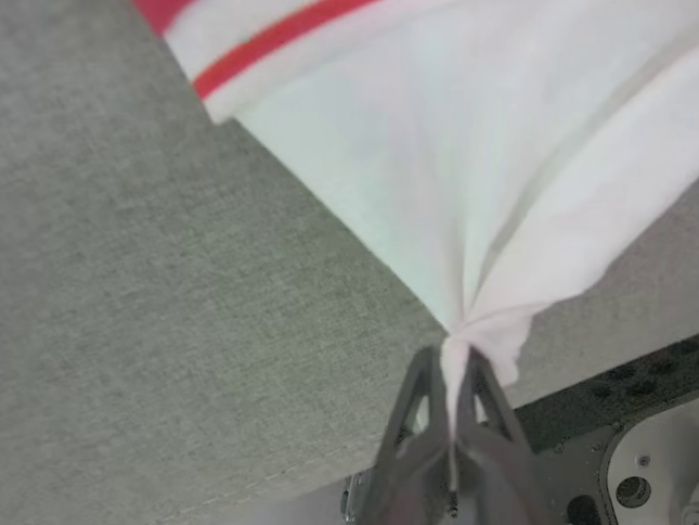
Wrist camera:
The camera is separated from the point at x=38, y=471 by 15.5 cm.
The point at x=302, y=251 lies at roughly 13.4 cm from the camera.
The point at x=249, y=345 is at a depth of 14.3 cm.
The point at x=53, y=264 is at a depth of 13.6 cm.
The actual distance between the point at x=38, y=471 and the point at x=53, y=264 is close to 6.0 cm.
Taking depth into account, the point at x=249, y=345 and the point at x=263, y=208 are 3.6 cm apart.
